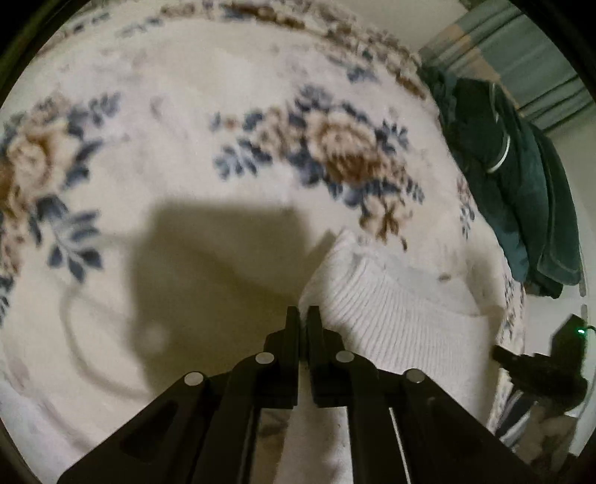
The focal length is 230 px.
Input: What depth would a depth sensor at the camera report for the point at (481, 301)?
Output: 30.0 centimeters.
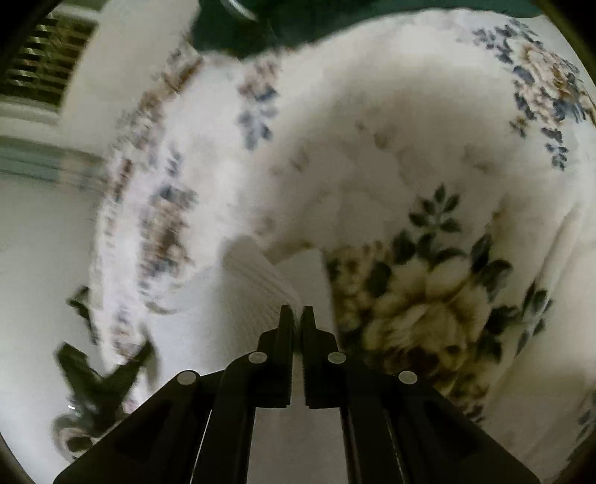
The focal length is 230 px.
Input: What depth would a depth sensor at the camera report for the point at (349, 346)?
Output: 17.4 centimeters.
